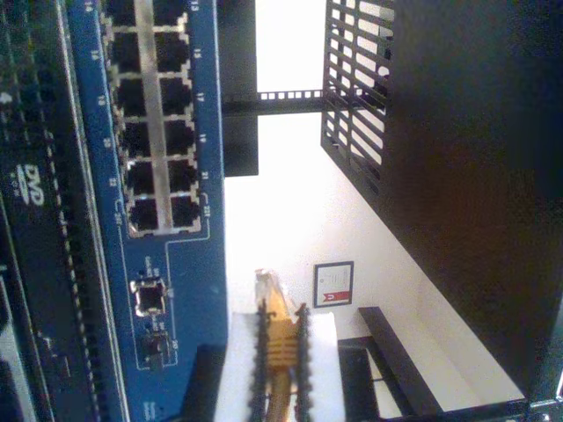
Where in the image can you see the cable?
[280,330]

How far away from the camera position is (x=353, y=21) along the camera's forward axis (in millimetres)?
504

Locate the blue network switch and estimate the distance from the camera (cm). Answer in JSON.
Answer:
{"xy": [177, 265], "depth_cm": 20.3}

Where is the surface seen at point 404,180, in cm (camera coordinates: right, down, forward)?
(8.7, -2.2, 40.4)

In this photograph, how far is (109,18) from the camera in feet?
0.53

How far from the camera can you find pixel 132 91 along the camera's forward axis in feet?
0.57

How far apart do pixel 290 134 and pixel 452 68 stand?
3017mm

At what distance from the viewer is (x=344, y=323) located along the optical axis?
4644mm

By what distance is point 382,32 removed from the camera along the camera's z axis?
445mm

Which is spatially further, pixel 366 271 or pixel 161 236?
pixel 366 271

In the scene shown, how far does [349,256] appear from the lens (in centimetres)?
429.5

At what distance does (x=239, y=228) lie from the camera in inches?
144.69

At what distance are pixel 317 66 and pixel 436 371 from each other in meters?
2.52

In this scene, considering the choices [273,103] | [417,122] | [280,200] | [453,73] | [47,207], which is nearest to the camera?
[47,207]

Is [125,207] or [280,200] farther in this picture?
[280,200]

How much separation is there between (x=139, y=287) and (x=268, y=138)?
123.27 inches

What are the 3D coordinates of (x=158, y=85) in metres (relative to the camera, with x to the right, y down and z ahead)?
(-0.042, -0.040, 0.174)

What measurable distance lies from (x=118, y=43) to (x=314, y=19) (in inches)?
93.22

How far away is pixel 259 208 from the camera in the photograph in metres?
3.63
